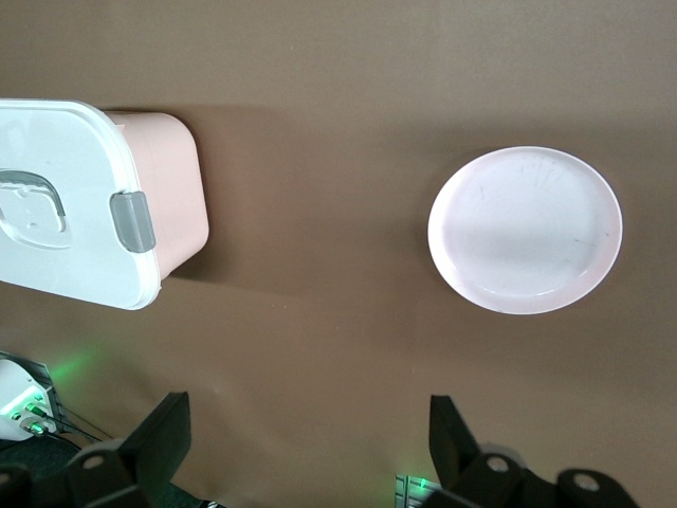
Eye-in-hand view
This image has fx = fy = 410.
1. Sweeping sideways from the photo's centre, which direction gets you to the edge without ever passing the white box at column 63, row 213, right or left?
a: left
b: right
b
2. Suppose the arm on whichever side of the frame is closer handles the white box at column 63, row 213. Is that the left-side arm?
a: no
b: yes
b
